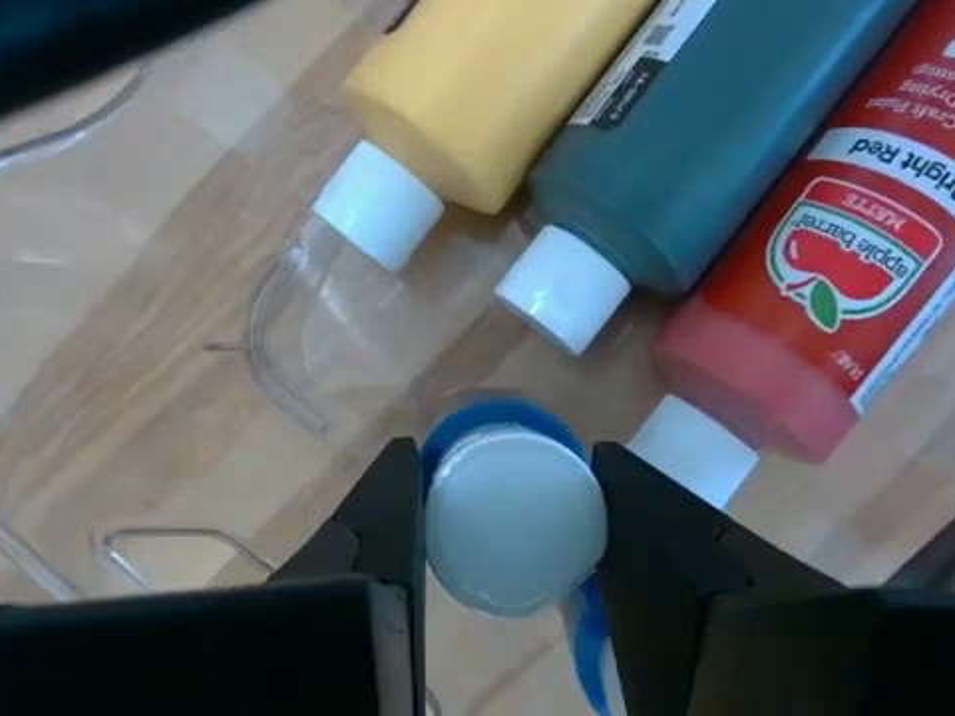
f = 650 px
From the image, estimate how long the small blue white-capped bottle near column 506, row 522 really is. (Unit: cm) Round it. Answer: That's around 4 centimeters.
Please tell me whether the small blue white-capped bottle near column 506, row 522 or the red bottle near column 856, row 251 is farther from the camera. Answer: The red bottle sits farther back.
